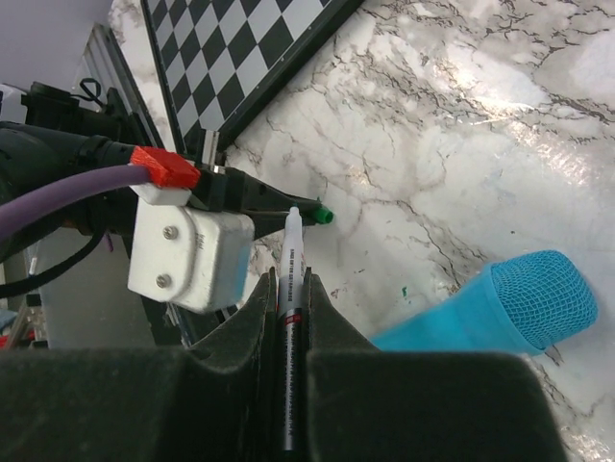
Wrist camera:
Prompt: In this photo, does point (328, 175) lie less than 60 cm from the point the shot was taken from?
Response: Yes

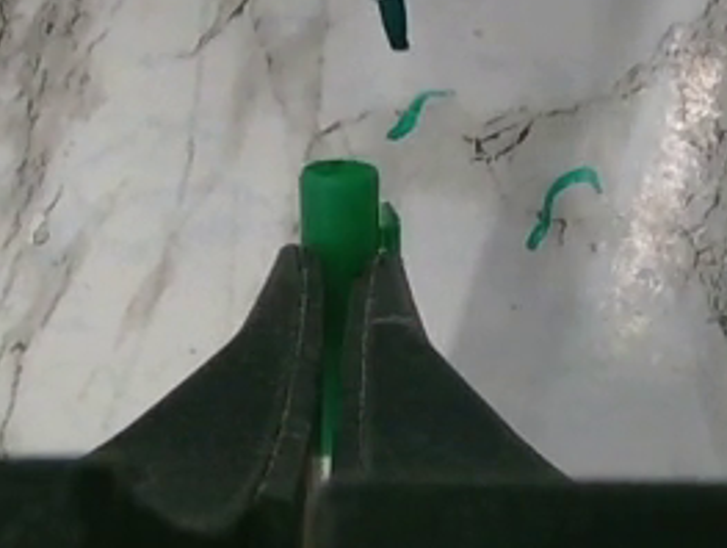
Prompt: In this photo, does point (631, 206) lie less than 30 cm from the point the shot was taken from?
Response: Yes

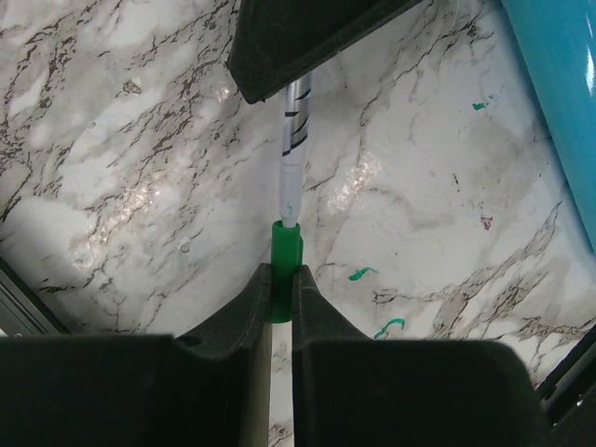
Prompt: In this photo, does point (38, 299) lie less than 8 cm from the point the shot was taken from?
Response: No

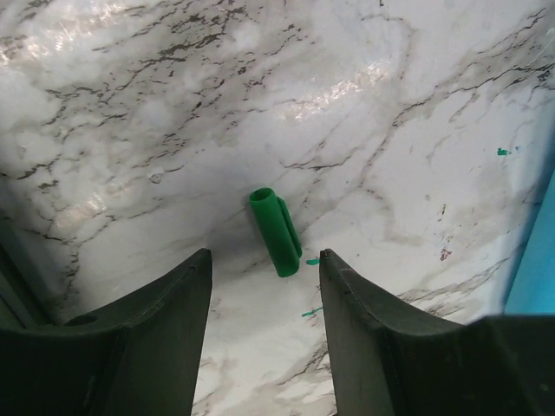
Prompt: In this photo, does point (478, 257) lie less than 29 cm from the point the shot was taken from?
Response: Yes

